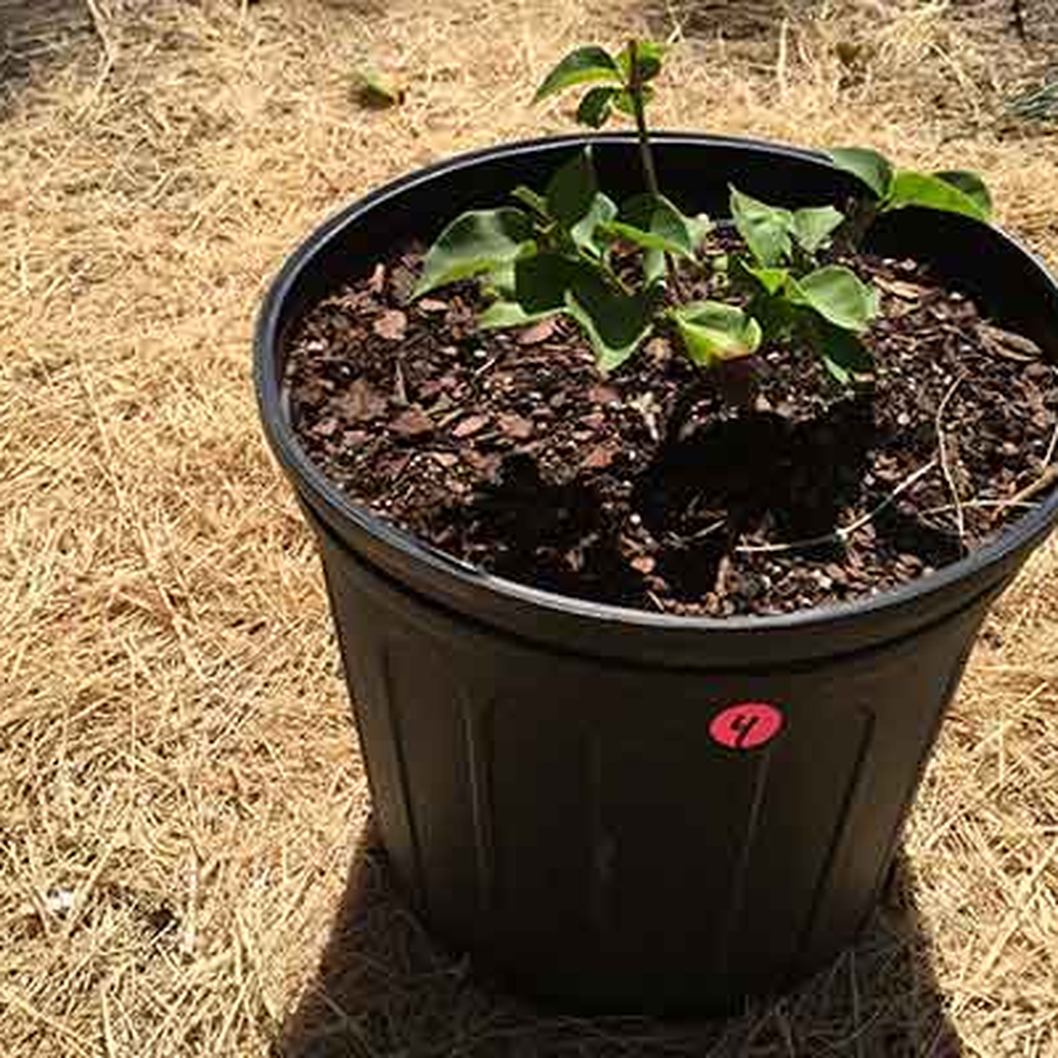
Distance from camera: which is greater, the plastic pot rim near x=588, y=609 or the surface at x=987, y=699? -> The surface at x=987, y=699.
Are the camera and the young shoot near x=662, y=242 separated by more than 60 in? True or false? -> False.
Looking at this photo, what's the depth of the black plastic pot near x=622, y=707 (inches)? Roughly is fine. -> 24 in.
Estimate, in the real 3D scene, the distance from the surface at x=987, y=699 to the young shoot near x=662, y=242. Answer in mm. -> 340 mm.
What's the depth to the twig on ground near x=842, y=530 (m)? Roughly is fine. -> 0.64 m.
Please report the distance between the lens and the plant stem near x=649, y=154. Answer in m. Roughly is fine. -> 0.67 m.
